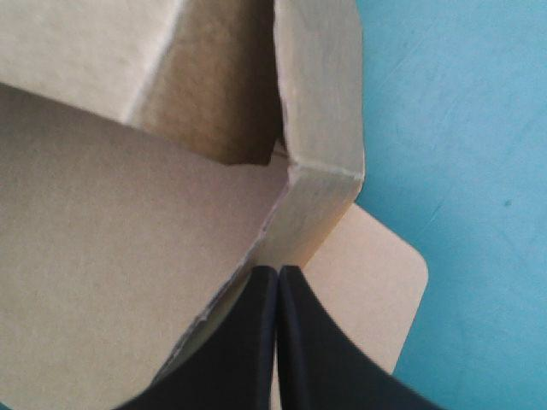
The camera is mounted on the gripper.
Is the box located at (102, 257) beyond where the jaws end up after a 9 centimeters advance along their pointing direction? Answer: Yes
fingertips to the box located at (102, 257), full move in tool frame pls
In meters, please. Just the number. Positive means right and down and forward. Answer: (-0.13, 0.09, 0.18)
